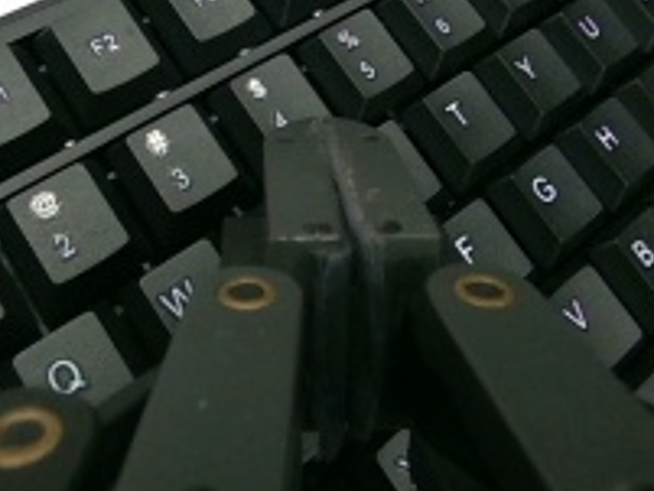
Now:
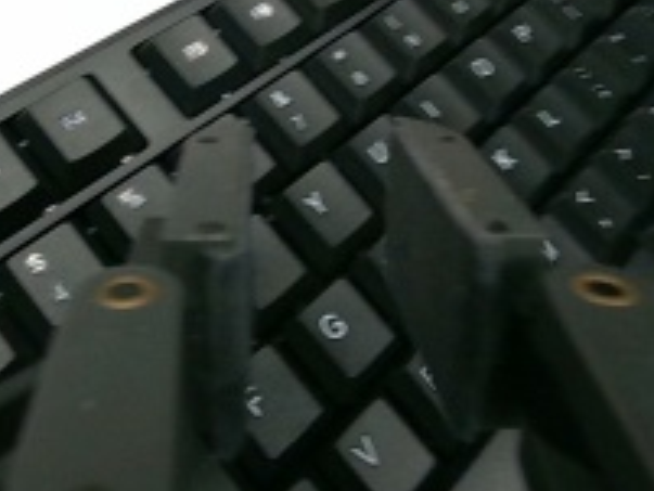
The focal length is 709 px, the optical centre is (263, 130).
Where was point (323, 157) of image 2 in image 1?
[532, 26]
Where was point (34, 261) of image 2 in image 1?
[254, 86]
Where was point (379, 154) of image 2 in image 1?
[589, 29]
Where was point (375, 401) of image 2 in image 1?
[585, 267]
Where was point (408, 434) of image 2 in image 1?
[617, 304]
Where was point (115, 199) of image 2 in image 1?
[331, 37]
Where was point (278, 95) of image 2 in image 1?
out of view
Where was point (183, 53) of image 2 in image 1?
out of view
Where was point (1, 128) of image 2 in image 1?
out of view
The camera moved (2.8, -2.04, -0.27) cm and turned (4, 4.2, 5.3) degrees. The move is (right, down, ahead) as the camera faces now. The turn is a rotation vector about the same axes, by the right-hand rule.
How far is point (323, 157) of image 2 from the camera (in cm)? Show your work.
Match in image 1: (532, 26)
Lens distortion: small
Corrected for the turn = (532, 26) rotated by (-4, -4.2, -5.3) degrees = (464, 57)
Shift in x = 464 - 323 = 141 px
Pixels from centre = 464 - 263 = 201 px
Depth = (focal length * move right - pixels from centre * move ahead) / shift = (709 * 2.8 - 201 * (-0.27)) / 141 = (1985.2 - (-54.27)) / 141 = 2039.47 / 141 = 14.5 cm
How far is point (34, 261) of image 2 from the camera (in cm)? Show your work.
Match in image 1: (254, 86)
Lens distortion: small
Corrected for the turn = (254, 86) rotated by (-4, -4.2, -5.3) degrees = (200, 139)
Shift in x = 200 - 34 = 166 px
Pixels from centre = 200 - 263 = -63 px
Depth = (focal length * move right - pixels from centre * move ahead) / shift = (709 * 2.8 - (-63) * (-0.27)) / 166 = (1985.2 - 17.01) / 166 = 1968.19 / 166 = 11.9 cm
